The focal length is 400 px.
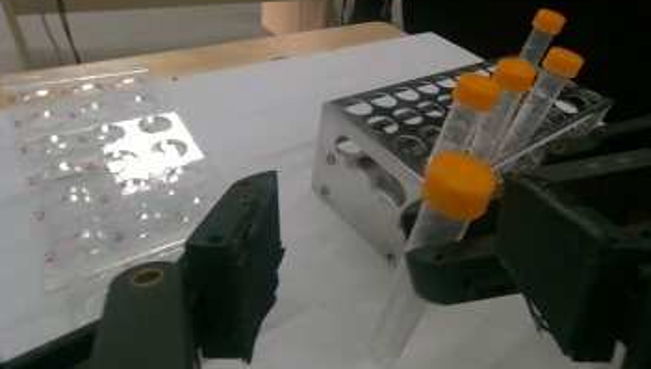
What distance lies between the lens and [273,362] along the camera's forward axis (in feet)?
0.675

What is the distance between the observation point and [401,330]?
183 mm

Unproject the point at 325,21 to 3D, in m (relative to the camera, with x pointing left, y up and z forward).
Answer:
(-0.003, 0.727, 1.814)

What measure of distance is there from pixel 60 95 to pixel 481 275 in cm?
24.1

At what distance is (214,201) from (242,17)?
240.3 cm

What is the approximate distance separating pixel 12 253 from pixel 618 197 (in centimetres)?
30.3

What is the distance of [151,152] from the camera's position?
0.211 meters

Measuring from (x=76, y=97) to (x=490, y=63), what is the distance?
1.044ft

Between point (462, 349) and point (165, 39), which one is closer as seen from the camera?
point (462, 349)

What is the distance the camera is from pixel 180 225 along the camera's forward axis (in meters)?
0.176

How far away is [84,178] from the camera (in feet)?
0.627

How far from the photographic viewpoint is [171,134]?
22.3 centimetres

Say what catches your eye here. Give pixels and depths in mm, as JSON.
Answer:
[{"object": "tube", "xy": [401, 308], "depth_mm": 172}]

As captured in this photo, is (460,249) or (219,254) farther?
(460,249)

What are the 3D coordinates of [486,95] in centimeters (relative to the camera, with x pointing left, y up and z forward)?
(-7.8, 4.3, 19.0)

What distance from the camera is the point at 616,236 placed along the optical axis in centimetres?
6.2

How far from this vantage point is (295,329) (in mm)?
221

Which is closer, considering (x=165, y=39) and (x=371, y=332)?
(x=371, y=332)
